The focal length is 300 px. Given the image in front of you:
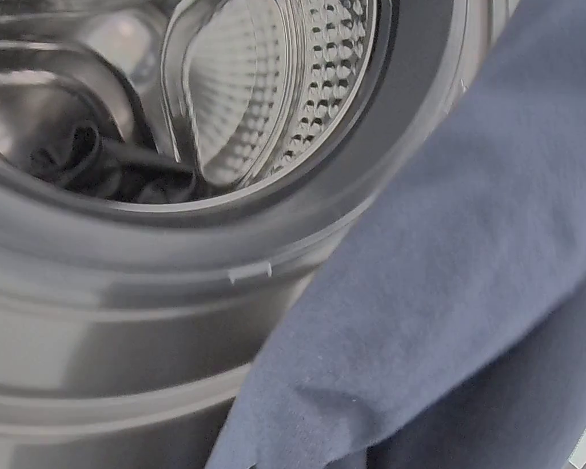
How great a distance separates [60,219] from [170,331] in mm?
65

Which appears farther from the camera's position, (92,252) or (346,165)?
(346,165)

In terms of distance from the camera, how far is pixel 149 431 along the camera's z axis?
11.7 centimetres

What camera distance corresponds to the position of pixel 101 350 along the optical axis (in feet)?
0.327

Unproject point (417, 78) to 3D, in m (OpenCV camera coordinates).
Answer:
(0.081, -0.106, 0.185)

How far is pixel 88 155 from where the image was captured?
15.8cm

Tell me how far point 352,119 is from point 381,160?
2.28 inches

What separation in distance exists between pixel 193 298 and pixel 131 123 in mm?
294

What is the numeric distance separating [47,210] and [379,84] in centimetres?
21.3

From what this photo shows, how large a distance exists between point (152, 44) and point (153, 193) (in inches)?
8.81

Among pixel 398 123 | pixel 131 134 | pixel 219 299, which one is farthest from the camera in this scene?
pixel 131 134

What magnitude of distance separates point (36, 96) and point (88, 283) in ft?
0.998

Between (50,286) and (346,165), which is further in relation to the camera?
(346,165)

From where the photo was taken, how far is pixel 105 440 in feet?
0.333

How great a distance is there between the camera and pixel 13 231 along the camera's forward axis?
75mm

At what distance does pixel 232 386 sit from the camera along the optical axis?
14.4cm

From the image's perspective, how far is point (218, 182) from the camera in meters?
0.434

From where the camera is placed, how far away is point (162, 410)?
12.1 centimetres

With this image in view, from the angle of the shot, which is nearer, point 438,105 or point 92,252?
point 92,252

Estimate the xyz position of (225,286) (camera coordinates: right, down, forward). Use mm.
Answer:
(-31, 23, 132)

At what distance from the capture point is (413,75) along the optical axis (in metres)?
0.187

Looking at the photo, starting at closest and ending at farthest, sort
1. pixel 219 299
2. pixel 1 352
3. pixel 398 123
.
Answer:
pixel 1 352, pixel 219 299, pixel 398 123

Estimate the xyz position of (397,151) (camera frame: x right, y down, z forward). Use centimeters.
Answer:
(6.1, -5.1, 17.5)
